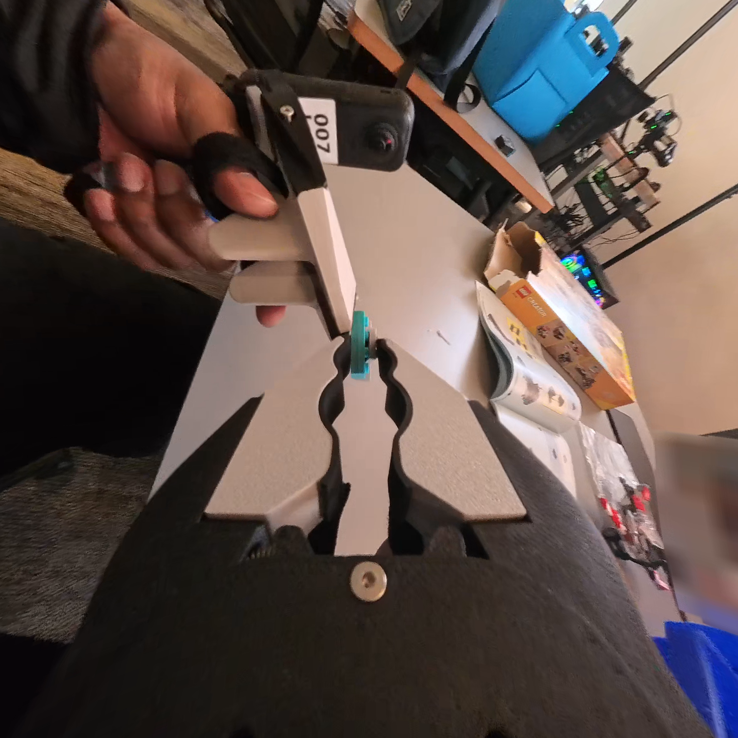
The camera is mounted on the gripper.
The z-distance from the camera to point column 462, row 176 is 116 cm.
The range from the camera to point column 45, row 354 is 24 cm.
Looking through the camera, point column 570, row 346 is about 45 cm away.
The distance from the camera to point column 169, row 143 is 15 cm.
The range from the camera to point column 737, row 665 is 28 cm.
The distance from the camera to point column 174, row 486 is 7 cm.
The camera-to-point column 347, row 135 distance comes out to 21 cm.
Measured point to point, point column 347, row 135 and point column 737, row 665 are 55 cm apart.
